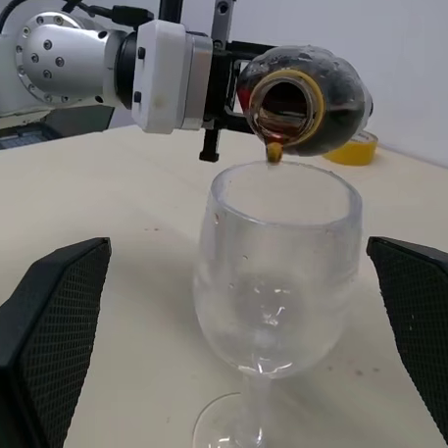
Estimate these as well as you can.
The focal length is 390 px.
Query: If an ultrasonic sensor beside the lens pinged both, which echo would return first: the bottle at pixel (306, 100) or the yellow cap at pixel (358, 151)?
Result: the bottle
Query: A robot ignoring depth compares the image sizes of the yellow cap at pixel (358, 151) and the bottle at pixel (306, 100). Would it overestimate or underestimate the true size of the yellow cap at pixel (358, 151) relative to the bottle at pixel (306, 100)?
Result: underestimate
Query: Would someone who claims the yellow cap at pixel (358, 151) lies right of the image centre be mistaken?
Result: no
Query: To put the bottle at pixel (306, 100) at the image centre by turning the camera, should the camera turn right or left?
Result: right
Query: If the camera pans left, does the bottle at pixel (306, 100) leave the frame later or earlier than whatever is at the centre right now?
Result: earlier
